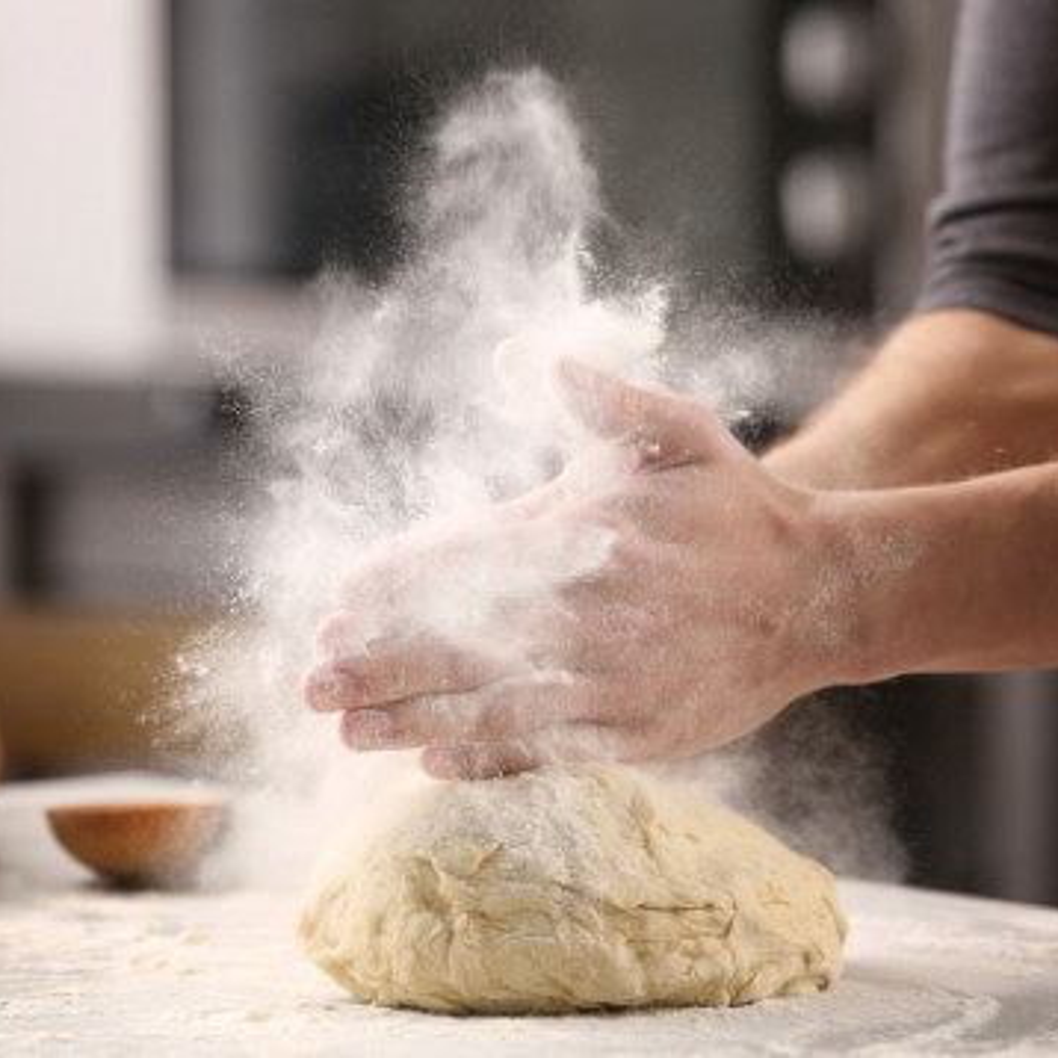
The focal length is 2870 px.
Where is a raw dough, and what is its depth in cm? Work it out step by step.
Pixel: (571, 899)
Edge pixels: (311, 899), (837, 905)
Apparent size = √((837 - 311)² + (905 - 899)²) = 526 px
Physical size ≈ 20.3 cm
Depth = focal length · physical size / apparent size = 2870 · 20.3 / 526 = 110.8 cm
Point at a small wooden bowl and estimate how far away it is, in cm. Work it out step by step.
Pixel: (140, 837)
Edge pixels: (57, 837), (220, 834)
Apparent size = √((220 - 57)² + (837 - 834)²) = 163 px
Physical size ≈ 7.4 cm
Depth = focal length · physical size / apparent size = 2870 · 7.4 / 163 = 130.3 cm
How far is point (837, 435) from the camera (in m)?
1.339
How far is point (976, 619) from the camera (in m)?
1.145
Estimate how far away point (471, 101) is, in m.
1.205
